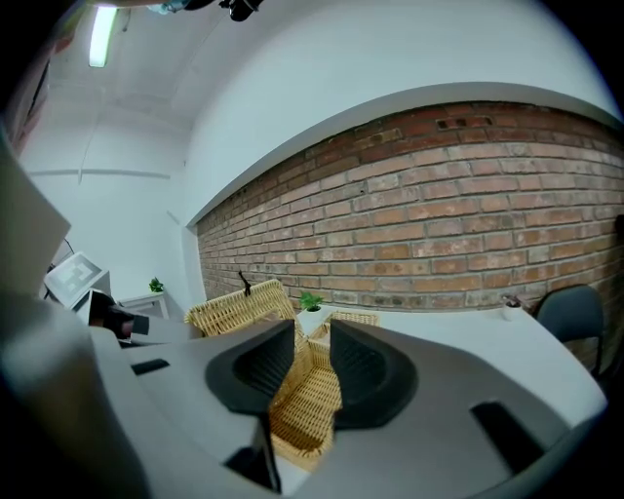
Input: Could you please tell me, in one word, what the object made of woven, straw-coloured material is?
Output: Basket
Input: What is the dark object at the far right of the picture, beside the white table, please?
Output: A dark chair
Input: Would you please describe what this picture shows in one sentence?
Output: A wide-angle view past a gripper's two black fingers shows an open wicker basket on a white table, with a small green plant nearby, a brick wall behind and a dark chair to the right.
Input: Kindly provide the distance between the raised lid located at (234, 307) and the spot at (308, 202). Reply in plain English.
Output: The raised lid located at (234, 307) and the spot at (308, 202) are 20.5 inches apart.
